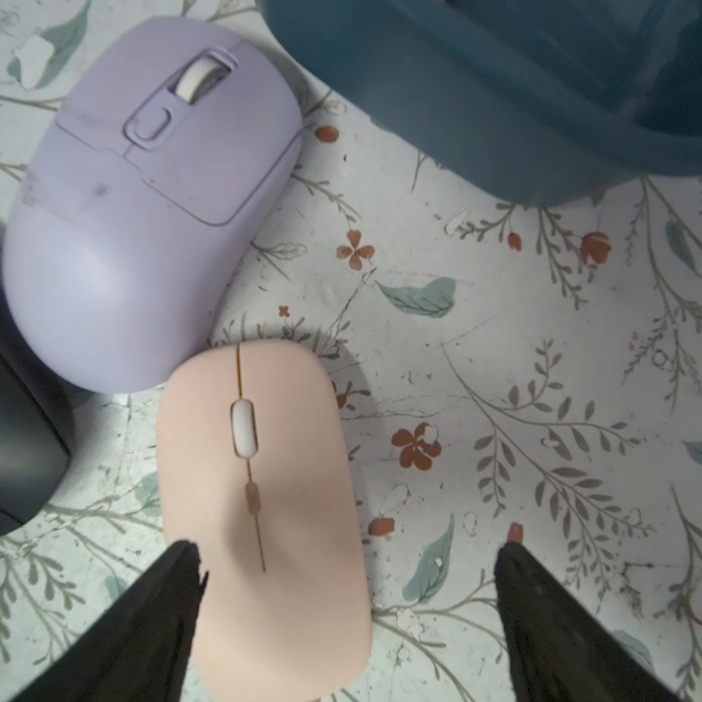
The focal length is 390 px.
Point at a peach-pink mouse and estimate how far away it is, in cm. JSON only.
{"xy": [265, 498], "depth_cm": 11.9}
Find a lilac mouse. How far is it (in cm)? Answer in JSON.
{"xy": [155, 243], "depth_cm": 10.1}
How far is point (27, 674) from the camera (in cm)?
13.3
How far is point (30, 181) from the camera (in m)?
0.100
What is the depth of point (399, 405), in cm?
14.3
